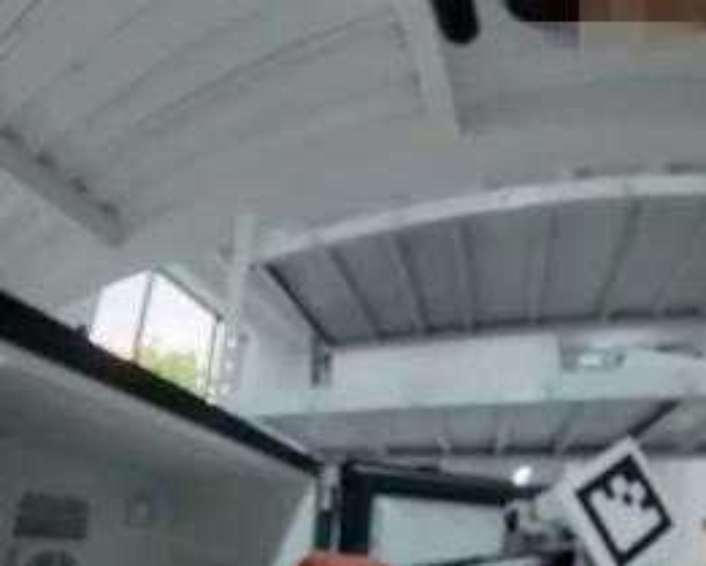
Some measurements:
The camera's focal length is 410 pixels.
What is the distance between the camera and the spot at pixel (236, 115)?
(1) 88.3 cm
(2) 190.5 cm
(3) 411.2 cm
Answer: 2
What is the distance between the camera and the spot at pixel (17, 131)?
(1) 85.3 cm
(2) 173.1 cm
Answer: 2
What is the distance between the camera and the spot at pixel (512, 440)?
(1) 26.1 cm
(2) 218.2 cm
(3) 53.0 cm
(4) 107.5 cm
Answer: 4
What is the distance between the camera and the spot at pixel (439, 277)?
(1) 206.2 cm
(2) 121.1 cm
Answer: 2
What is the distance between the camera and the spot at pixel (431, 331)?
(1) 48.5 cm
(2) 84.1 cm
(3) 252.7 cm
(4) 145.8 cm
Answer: 4
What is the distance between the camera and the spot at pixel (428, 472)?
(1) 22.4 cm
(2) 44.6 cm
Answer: 2
